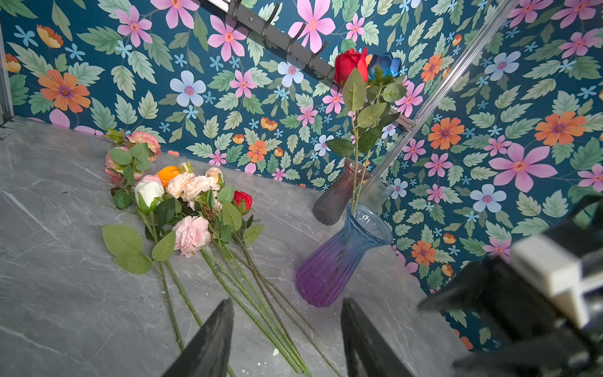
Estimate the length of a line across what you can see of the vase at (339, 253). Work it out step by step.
Physical size ≈ 23.6 cm
Endpoints: (300, 294), (378, 215)
Size in pixels = √((378 − 300)² + (294 − 215)²) = 111 px
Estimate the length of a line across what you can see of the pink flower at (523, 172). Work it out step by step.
Physical size ≈ 14.1 cm
Endpoints: (514, 143), (529, 190)
Size in pixels = √((529 − 514)² + (190 − 143)²) = 49 px
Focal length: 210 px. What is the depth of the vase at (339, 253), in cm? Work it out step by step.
Distance from the camera = focal length × physical size ÷ size in pixels = 210 × 23.6 ÷ 111 = 44.6 cm
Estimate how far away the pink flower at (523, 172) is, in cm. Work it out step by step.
Distance from the camera = focal length × physical size ÷ size in pixels = 210 × 14.1 ÷ 49 = 60.4 cm
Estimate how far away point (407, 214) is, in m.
0.90
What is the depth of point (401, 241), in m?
0.90
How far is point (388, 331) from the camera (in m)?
0.52
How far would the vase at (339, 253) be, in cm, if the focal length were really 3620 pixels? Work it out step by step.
Distance from the camera = focal length × physical size ÷ size in pixels = 3620 × 23.6 ÷ 111 = 769.7 cm
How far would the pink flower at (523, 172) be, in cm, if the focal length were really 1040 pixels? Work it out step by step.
Distance from the camera = focal length × physical size ÷ size in pixels = 1040 × 14.1 ÷ 49 = 299.3 cm
